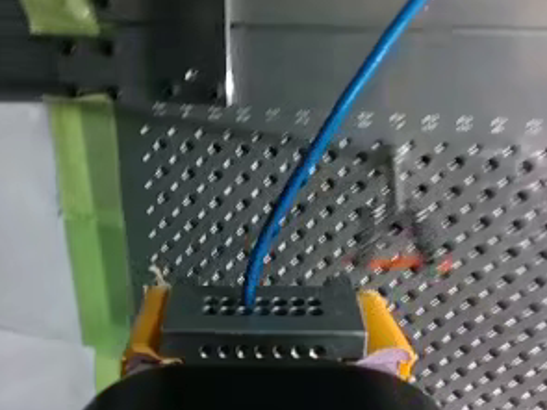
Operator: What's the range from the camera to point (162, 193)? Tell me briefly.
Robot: About 40.7 cm from the camera.
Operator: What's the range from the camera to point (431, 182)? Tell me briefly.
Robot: About 36.9 cm from the camera.
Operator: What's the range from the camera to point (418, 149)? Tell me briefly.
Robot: About 36.3 cm from the camera.
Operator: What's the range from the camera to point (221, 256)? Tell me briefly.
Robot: About 41.5 cm from the camera.
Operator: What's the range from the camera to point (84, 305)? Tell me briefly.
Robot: About 45.5 cm from the camera.
